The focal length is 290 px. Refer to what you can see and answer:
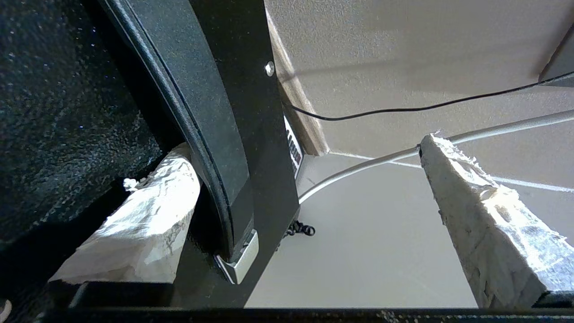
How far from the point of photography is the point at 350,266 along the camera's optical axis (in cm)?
48.3

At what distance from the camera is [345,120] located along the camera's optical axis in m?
0.458

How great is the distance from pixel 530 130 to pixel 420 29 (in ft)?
0.615

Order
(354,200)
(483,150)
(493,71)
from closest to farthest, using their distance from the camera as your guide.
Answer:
1. (493,71)
2. (483,150)
3. (354,200)

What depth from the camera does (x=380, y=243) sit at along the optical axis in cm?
48.3

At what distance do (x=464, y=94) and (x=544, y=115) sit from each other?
0.082 m

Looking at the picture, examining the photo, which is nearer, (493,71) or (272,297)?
(493,71)

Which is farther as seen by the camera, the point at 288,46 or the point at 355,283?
the point at 355,283

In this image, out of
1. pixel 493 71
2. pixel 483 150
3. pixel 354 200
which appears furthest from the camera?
pixel 354 200

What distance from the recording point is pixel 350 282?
472 mm

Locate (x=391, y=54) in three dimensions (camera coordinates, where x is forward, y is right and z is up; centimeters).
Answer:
(31.1, 11.0, 11.8)

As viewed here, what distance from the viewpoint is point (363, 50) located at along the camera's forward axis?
319mm

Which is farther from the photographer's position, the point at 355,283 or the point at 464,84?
the point at 355,283

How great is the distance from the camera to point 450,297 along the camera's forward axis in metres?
0.416

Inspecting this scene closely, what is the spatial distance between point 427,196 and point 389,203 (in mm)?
62

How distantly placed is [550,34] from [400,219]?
32.5cm

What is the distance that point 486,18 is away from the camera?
24.1cm

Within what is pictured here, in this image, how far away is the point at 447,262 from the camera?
1.434ft

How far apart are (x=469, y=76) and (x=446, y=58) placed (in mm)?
35

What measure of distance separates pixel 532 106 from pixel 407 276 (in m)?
0.285

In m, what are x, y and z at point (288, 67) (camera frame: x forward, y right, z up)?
(0.386, -0.002, 0.129)

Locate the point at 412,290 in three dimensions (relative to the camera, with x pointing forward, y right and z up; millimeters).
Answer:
(436, 186, -192)

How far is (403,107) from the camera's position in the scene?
38.1cm
